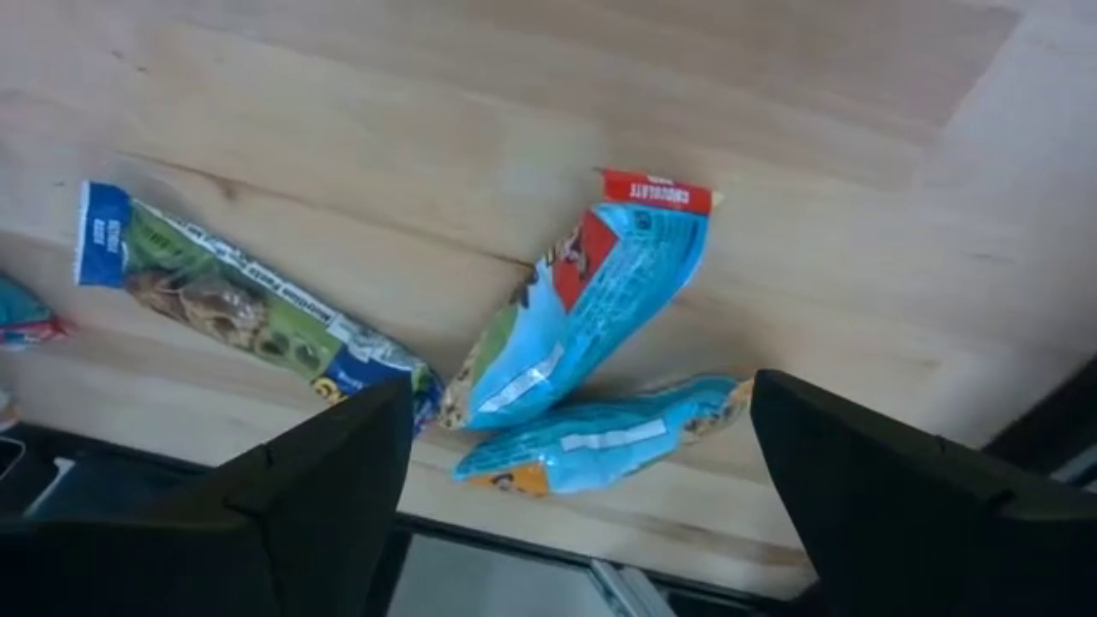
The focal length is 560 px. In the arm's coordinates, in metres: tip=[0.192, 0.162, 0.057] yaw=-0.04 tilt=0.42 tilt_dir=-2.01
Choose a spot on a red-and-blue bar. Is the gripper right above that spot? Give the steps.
Red-and-blue bar: pixel (590, 309)
Where the gripper would land: (618, 265)
Gap right in the image ≈ -0.006 m
Gap up in the image ≈ -0.014 m
Image right, in the arm's axes = (cos(yaw), sin(yaw)) = (cos(-0.04), sin(-0.04)) = (0.999, -0.040)
Image up, in the arm's axes = (-sin(yaw), cos(yaw)) = (0.040, 0.999)
Move = gap right × image right + gap up × image up = -0.006 × (0.999, -0.040) + (-0.014) × (0.040, 0.999) = (-0.007, -0.014) m
Target = tip + move = (0.192, 0.162) + (-0.007, -0.014) = (0.185, 0.148) m
Distance to move = √((-0.007)² + (-0.014)²) = 0.016 m
Lined up (within 0.02 m)? 0.016 < 0.02, so yes
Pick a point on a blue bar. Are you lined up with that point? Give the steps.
Blue bar: pixel (599, 436)
Where the gripper would land: (618, 265)
Gap right in the image ≈ 0.000 m
Gap up in the image ≈ -0.072 m
Image right, in the arm's axes = (cos(yaw), sin(yaw)) = (cos(-0.04), sin(-0.04)) = (0.999, -0.040)
Image up, in the arm's axes = (-sin(yaw), cos(yaw)) = (0.040, 0.999)
Move = gap right × image right + gap up × image up = 0.000 × (0.999, -0.040) + (-0.072) × (0.040, 0.999) = (-0.003, -0.072) m
Target = tip + move = (0.192, 0.162) + (-0.003, -0.072) = (0.189, 0.090) m
Distance to move = √((-0.003)² + (-0.072)²) = 0.072 m
Lined up (within 0.02 m)? 0.072 ≥ 0.02, so no
